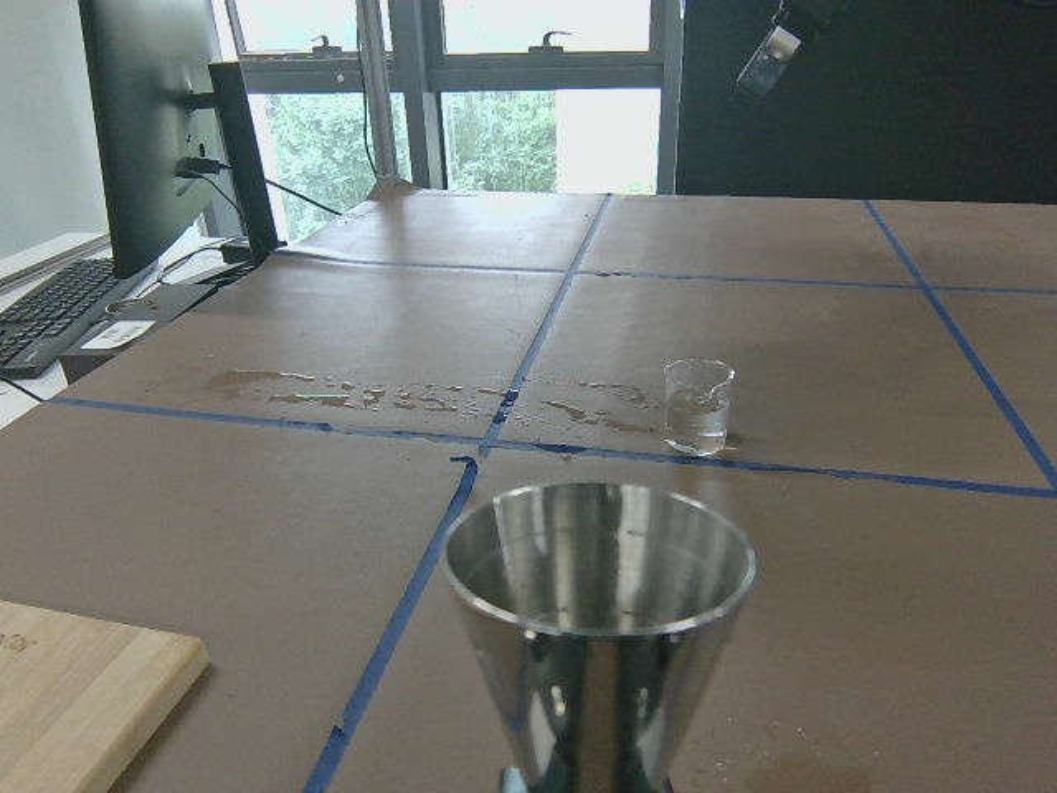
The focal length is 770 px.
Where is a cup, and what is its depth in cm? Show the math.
Location: (687, 428)
Opposite edges: (666, 407), (729, 407)
Size in the image = 729 - 666 = 63 px
Real size ≈ 4.5 cm
Distance from the camera = focal length × real size / size in the image = 770 × 4.5 / 63 = 55.0 cm
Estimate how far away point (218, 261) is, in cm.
126.6
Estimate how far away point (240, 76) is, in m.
1.010
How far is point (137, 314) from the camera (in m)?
0.946
